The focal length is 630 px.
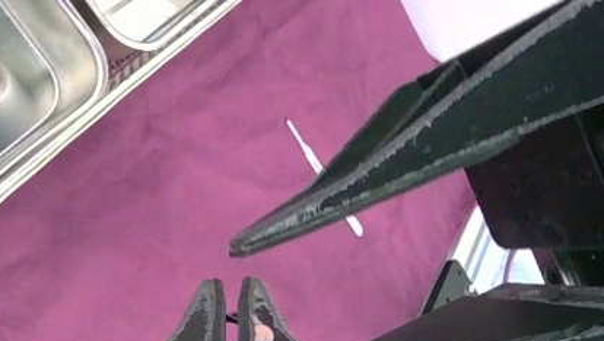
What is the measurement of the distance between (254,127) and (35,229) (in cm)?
19.9

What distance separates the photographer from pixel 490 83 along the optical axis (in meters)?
0.139

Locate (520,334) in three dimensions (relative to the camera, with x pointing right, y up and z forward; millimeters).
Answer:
(51, -39, 150)

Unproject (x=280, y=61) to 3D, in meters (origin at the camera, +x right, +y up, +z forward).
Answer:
(-0.019, 0.090, 0.533)

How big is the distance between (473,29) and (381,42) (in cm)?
14.3

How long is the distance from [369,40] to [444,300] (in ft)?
0.878

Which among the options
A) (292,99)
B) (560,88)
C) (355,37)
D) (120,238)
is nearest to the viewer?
(560,88)

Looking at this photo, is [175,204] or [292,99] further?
[292,99]

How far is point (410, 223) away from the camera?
62.6 cm

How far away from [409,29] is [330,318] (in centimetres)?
34.2

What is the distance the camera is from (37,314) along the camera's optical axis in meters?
0.333

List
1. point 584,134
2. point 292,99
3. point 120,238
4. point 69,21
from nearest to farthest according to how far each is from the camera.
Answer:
1. point 584,134
2. point 69,21
3. point 120,238
4. point 292,99

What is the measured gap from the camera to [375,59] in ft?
2.100

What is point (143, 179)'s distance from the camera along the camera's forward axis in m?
0.406

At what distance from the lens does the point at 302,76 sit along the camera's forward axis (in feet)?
1.806

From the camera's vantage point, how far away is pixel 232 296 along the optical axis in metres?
0.423

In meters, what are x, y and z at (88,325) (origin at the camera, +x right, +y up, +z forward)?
(-0.125, -0.091, 0.354)

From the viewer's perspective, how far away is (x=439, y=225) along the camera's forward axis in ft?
2.184

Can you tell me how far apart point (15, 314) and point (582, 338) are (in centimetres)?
28.7

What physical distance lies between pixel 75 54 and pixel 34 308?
14.4 cm

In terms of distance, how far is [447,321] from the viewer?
6.97 inches

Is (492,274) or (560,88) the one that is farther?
(492,274)
